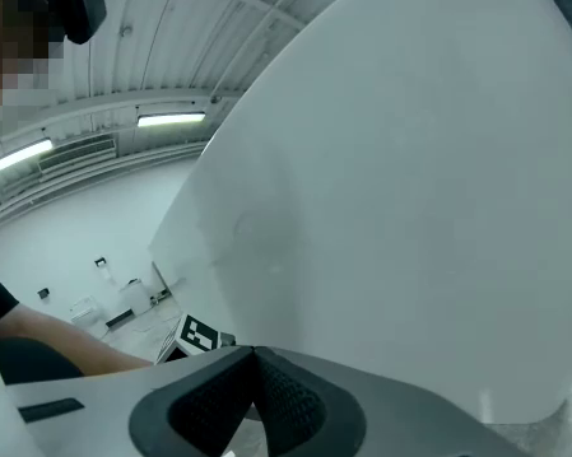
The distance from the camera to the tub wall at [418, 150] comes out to 0.185 m.
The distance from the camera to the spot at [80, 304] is 1.842 m.
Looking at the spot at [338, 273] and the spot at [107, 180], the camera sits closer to the spot at [338, 273].
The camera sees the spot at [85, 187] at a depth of 2.358 m.
